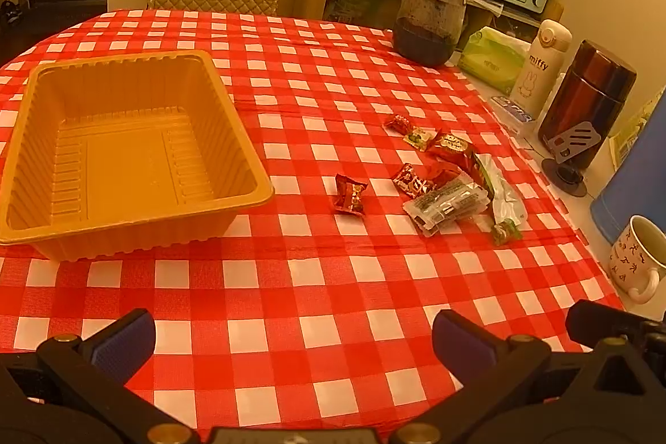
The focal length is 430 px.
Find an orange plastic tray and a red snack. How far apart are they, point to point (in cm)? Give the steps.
Orange plastic tray: at (129, 153), depth ≈ 43.2 cm
Red snack: at (348, 202), depth ≈ 41.9 cm
Difference in the image plane ≈ 23.7 cm
Depth difference = 43.2 - 41.9 = 1.3 cm
Total distance = √(difference in the image plane² + depth difference²) = √(23.7² + 1.3²) = 23.7 cm
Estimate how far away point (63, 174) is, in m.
0.39
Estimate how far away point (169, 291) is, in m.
0.32
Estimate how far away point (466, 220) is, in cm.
44.8
